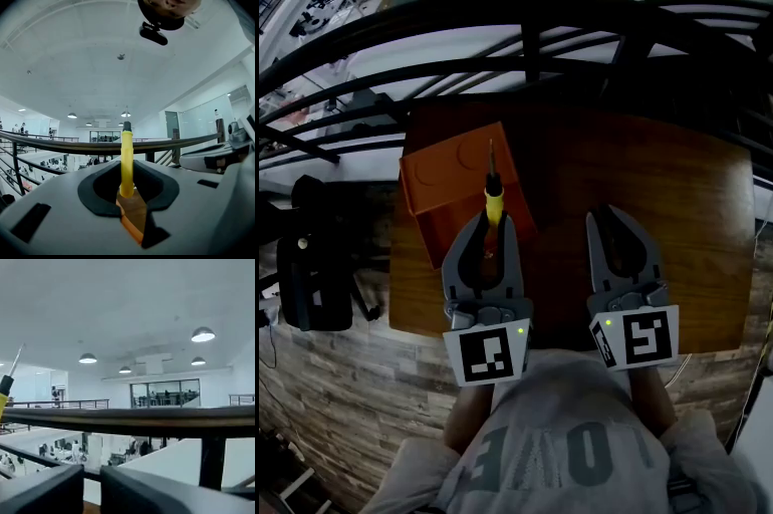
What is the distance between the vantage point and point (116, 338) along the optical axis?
468.2cm

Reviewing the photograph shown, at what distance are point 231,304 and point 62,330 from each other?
413.3 centimetres

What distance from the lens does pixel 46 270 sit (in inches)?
85.56

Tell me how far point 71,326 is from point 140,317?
1.726m

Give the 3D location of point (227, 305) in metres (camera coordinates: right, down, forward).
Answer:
(2.339, -1.828, 3.397)

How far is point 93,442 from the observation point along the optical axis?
19.202ft

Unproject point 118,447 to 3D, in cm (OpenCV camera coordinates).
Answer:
(-29.6, 233.4, 607.8)

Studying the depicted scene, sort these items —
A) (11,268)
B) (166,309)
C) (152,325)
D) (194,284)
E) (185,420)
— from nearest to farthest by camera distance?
(185,420) < (11,268) < (194,284) < (166,309) < (152,325)

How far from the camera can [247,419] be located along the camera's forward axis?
348 mm

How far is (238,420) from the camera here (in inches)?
13.98

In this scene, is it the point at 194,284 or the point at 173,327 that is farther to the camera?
the point at 173,327

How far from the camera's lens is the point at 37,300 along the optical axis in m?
2.746

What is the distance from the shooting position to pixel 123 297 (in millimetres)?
3163

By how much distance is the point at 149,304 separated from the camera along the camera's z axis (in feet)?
11.192

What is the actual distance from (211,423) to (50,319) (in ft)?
13.109

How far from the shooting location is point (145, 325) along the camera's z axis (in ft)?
13.710

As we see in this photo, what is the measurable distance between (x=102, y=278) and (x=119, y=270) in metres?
0.343

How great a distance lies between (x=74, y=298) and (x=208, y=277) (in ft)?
8.595

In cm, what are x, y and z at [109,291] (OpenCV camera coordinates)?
(-31.6, -185.1, 293.0)

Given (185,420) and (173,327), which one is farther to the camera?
(173,327)

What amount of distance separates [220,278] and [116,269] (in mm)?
1944

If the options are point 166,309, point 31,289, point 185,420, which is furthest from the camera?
point 166,309

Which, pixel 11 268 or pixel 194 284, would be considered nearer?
pixel 11 268
